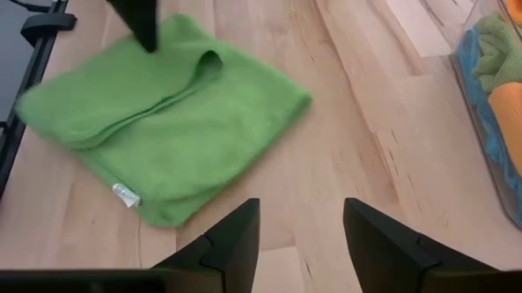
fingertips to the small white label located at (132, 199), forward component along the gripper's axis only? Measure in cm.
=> 11.7 cm
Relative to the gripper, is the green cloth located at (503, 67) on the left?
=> nope
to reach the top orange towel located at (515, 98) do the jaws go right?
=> yep
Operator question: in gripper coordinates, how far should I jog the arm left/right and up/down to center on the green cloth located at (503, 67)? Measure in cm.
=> right by 18.5 cm; up by 4.5 cm
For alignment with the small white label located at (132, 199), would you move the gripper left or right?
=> left
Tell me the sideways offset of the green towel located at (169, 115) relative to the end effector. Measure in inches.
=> left by 4.8 in
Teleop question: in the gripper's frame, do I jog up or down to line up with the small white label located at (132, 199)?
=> down
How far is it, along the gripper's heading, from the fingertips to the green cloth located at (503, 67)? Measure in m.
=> 0.164 m
